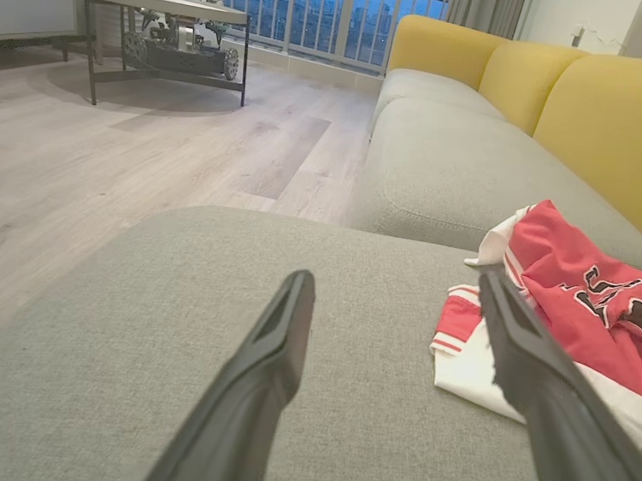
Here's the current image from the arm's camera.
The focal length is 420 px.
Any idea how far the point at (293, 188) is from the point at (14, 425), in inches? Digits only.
47.0

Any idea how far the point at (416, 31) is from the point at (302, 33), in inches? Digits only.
50.4

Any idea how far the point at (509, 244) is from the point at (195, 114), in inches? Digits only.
70.3

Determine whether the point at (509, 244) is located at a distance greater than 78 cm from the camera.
No

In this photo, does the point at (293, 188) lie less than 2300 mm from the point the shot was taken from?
Yes

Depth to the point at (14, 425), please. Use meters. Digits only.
0.246

